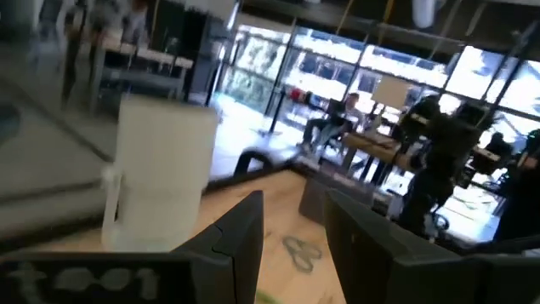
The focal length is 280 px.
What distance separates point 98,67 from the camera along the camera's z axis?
3.277m

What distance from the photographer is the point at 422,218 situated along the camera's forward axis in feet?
2.187

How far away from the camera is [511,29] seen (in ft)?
9.615

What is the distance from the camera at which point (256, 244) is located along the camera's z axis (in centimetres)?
8.0

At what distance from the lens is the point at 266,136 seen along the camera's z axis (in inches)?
175.81

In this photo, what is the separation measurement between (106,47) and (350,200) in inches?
154.97

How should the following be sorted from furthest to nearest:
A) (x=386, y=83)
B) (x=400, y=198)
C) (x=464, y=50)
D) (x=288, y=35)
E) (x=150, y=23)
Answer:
(x=288, y=35)
(x=150, y=23)
(x=464, y=50)
(x=386, y=83)
(x=400, y=198)

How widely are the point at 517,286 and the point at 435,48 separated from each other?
13.093 ft

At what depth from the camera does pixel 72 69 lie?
323.4 centimetres

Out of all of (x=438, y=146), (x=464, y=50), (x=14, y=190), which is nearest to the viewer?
(x=438, y=146)

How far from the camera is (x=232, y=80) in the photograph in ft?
15.285

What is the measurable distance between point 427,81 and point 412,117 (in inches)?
130.55

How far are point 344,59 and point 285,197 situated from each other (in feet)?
11.806

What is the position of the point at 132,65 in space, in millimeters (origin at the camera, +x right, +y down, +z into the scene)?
(-1745, -1088, 3485)

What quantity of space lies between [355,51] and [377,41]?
0.297 meters

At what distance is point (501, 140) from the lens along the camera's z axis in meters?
0.492

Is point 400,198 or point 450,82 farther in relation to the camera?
point 450,82

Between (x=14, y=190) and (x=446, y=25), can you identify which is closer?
(x=14, y=190)

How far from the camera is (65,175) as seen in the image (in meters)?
1.862

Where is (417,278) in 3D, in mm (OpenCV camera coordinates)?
(28, 24, 51)

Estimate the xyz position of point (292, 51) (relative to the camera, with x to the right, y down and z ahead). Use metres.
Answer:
(0.332, -1.505, 4.141)

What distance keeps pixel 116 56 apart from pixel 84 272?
156.46 inches

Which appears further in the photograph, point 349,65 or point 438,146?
point 349,65
